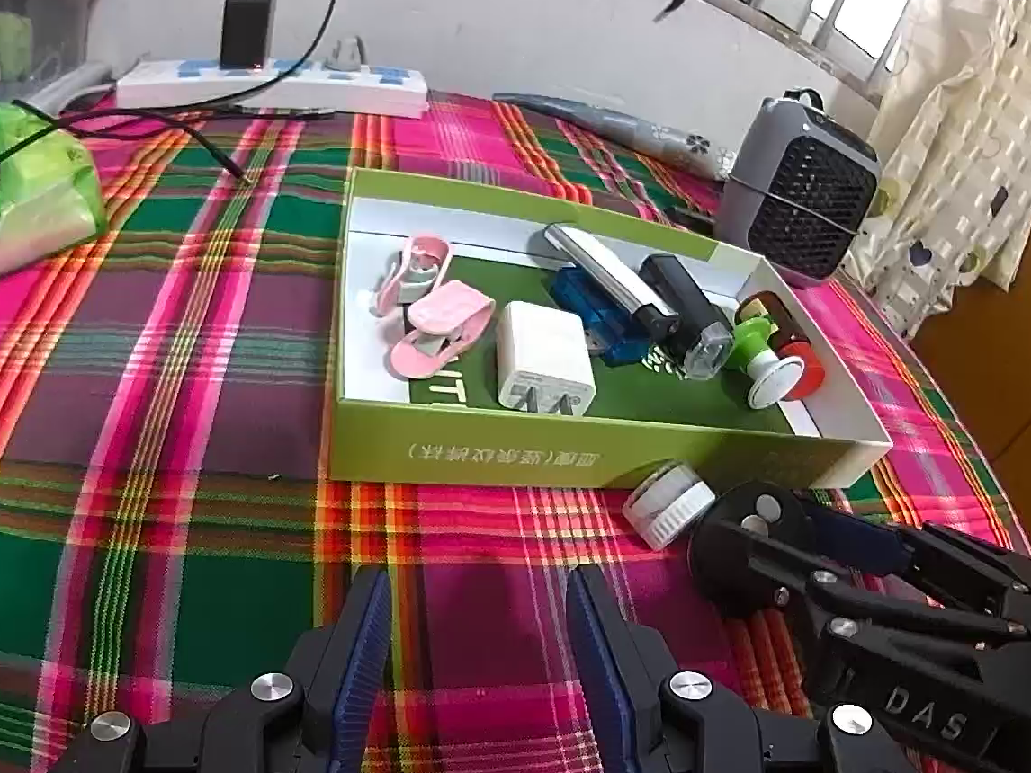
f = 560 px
**Question:** Edge to edge, how wide is the white cap, in cm? A rough figure will do. Don't use digits.
**Answer:** Three centimetres.

**Question:** What distance separates the white cap at column 666, row 502 from the green box at column 567, row 457, in cm? A rough figure will do. Don't use digits.
**Answer:** Three centimetres.

